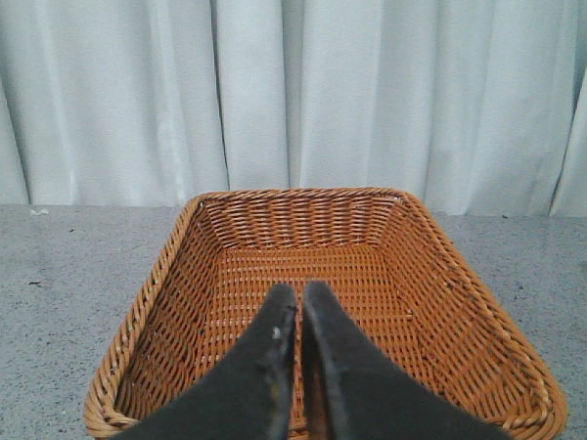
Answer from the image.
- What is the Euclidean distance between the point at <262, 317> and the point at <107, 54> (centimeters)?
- Straight-line distance, the point at <262, 317> to the point at <107, 54>: 58.0 cm.
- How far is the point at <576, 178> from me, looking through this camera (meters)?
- The z-distance from the camera to the point at <576, 178> is 0.616 m.
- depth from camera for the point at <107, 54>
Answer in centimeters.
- Seen from the camera, the point at <107, 54> lies at a depth of 58.2 cm.
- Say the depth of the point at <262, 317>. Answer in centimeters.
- The distance between the lens and the point at <262, 317> is 9.2 cm.
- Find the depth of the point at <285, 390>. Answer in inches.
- From the viewpoint of this photo, the point at <285, 390> is 2.7 in away.
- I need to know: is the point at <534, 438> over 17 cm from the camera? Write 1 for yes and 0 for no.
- 1
